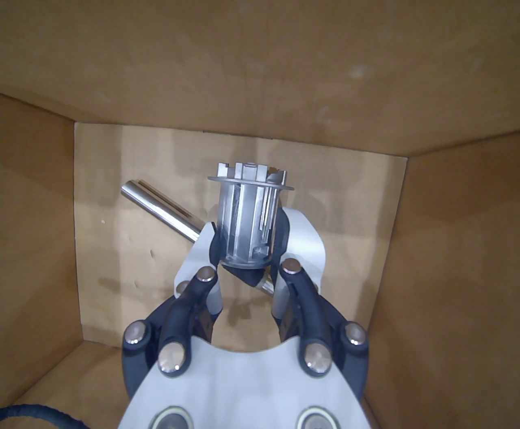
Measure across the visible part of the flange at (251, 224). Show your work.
Actual span ≈ 5.7 cm
Edges: (251, 163), (251, 268)
Span in pixels = 268 - 163 = 105 px
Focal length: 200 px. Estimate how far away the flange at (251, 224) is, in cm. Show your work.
Distance = focal length × actual span / span in pixels = 200 × 5.7 / 105 = 10.9 cm
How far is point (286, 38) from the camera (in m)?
0.053
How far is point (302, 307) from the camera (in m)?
0.068
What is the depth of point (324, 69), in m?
0.065
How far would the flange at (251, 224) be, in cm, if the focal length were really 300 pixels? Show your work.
Distance = focal length × actual span / span in pixels = 300 × 5.7 / 105 = 16.3 cm
